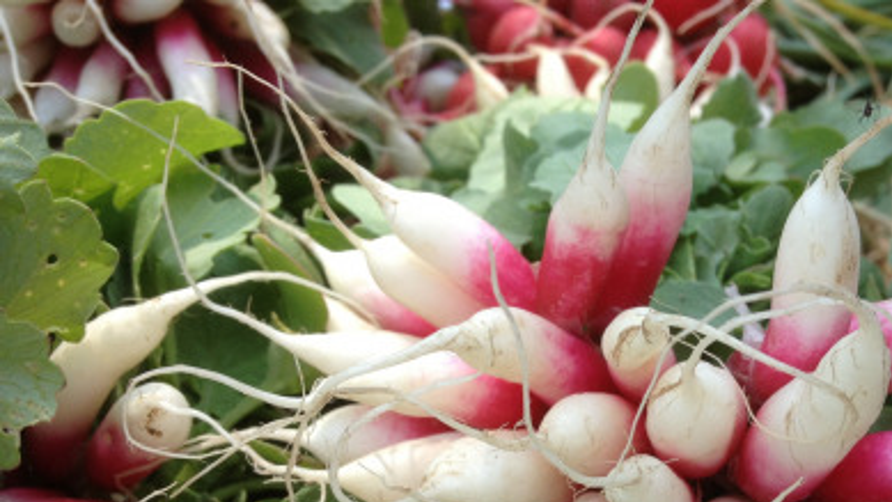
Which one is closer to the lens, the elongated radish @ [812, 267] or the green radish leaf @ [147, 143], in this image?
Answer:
elongated radish
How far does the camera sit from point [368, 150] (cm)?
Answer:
59.9
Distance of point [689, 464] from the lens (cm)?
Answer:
40.1
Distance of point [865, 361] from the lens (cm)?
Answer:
37.8
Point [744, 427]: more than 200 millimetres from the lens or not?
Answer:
Yep
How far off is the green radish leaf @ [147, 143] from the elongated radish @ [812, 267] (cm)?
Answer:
17.6
